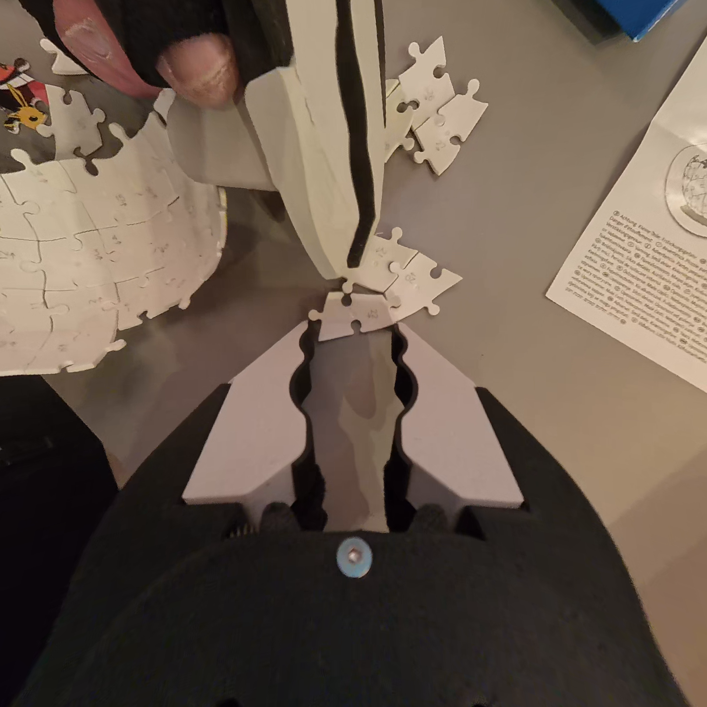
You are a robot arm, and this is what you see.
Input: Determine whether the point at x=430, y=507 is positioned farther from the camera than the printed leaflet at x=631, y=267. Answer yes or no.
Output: no
